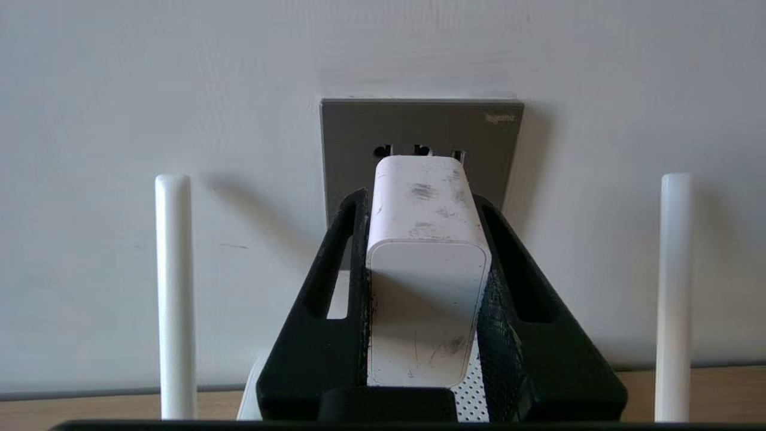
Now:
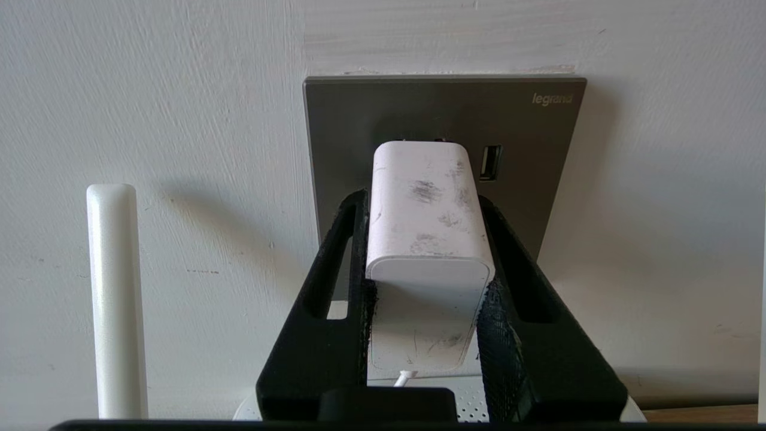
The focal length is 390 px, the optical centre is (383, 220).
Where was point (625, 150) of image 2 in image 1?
[559, 156]
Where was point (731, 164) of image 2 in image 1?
[641, 169]
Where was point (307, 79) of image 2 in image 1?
[323, 100]
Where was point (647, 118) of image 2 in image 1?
[574, 133]
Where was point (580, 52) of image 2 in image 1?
[521, 85]
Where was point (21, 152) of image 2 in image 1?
[106, 150]
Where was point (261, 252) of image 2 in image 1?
[280, 231]
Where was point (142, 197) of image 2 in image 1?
[192, 185]
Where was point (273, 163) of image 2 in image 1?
[294, 161]
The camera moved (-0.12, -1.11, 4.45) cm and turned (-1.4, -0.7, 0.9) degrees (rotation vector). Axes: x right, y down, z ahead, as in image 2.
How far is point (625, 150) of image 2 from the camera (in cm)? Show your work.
Same point in image 1: (559, 156)
Lens distortion: small
Without the rotation = (559, 156) rotated by (1.4, 0.7, -0.9) degrees = (564, 143)
Shift in x = 564 - 625 = -61 px
Pixels from centre = 564 - 383 = 181 px
Depth = (focal length * move right - pixels from centre * move ahead) / shift = (390 * (-0.12) - 181 * 4.45) / (-61) = (-46.8 - 805.45) / (-61) = -852.25 / (-61) = 14.0 cm
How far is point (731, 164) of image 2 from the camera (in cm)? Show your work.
Same point in image 1: (641, 169)
Lens distortion: small
Without the rotation = (641, 169) rotated by (1.4, 0.7, -0.9) degrees = (648, 155)
Shift in x = 648 - 731 = -83 px
Pixels from centre = 648 - 383 = 265 px
Depth = (focal length * move right - pixels from centre * move ahead) / shift = (390 * (-0.12) - 265 * 4.45) / (-83) = (-46.8 - 1179.25) / (-83) = -1226.05 / (-83) = 14.8 cm
